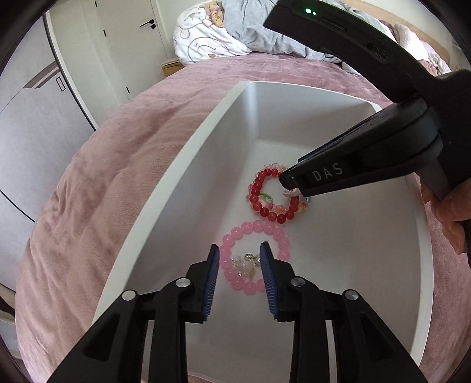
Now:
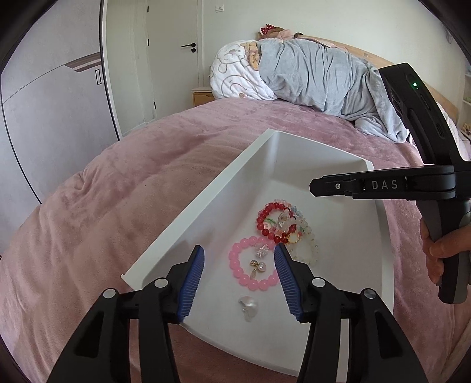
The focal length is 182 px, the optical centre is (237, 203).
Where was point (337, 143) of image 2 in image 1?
[327, 87]
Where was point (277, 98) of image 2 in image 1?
[251, 51]
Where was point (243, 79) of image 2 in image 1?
[209, 40]
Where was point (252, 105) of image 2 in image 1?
[224, 63]
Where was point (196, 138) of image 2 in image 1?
[165, 113]
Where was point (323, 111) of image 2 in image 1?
[305, 56]
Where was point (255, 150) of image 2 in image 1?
[224, 110]
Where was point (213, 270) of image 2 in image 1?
hidden
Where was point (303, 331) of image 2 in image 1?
hidden
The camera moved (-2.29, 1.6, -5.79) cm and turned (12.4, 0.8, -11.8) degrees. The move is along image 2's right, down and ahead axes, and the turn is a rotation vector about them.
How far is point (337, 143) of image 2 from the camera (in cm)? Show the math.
Same point in image 1: (327, 87)
Lens distortion: too large to triangulate
Depth ≈ 50.6 cm
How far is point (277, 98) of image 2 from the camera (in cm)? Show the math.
Same point in image 1: (251, 51)
Lens distortion: too large to triangulate
Depth ≈ 86.3 cm
